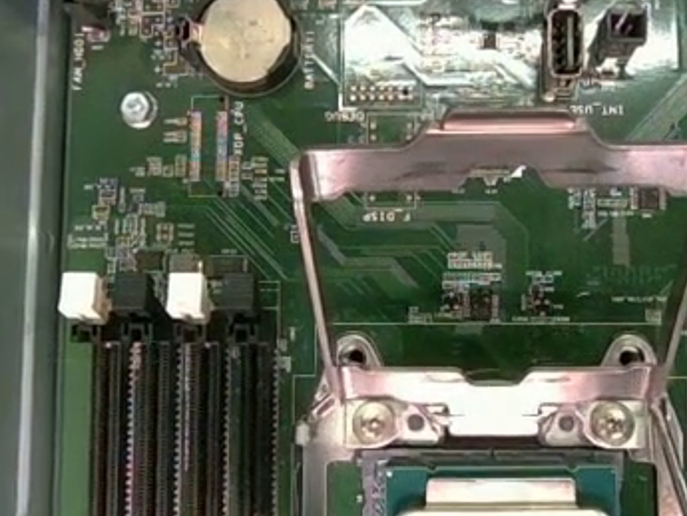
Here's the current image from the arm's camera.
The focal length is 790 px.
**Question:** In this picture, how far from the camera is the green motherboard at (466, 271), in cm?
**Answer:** 16.0 centimeters

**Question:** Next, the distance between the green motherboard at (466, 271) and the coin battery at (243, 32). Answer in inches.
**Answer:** 2.7 inches

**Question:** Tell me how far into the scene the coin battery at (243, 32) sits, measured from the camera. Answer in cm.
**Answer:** 16.5 centimeters

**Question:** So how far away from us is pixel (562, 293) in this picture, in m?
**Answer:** 0.157 meters

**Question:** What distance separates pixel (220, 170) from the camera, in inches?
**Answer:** 6.7 inches

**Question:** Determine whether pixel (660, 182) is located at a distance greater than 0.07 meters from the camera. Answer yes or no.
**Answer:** Yes

